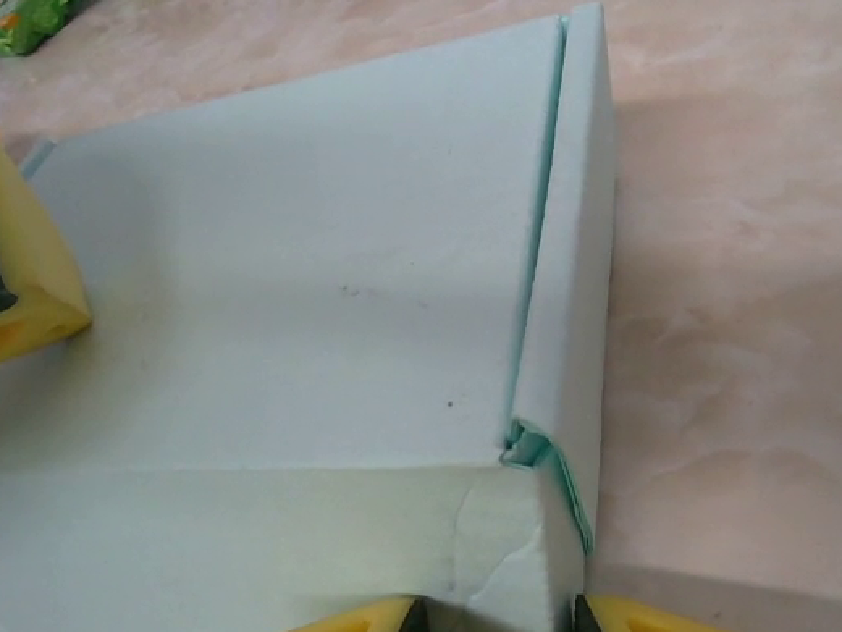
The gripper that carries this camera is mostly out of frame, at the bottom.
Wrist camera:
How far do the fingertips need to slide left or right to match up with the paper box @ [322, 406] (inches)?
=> Close to 1.0 in left.
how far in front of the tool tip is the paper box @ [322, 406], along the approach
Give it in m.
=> 0.009 m along the approach axis.
